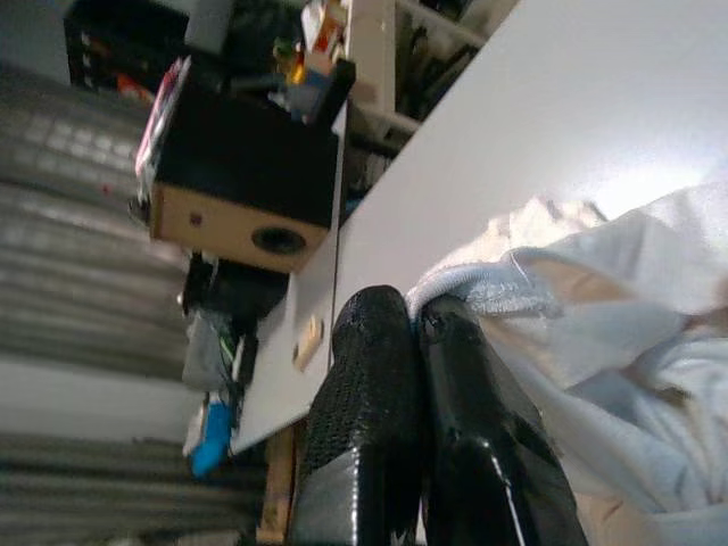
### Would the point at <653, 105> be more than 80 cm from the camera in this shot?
Nope

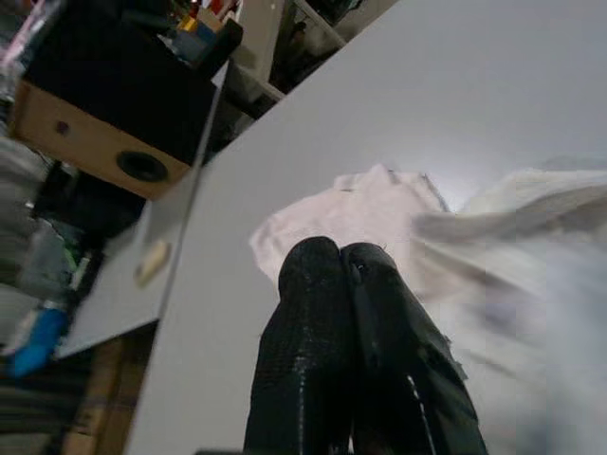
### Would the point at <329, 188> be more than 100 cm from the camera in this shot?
Nope

